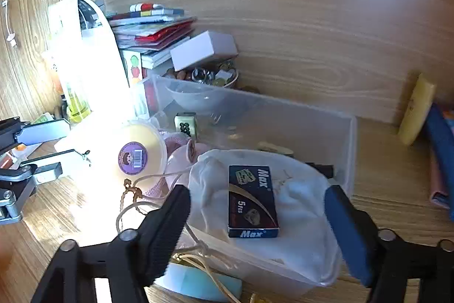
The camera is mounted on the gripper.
Suppose the picture is reflected across a vertical line. Would the white drawstring pouch then sit to the right or left of the pale blue block at [201, 285]?
=> Left.
If the white drawstring pouch is nudged a bit to the left in the camera view, does the horizontal gap between it and the pale blue block at [201, 285] shrink?
=> Yes.
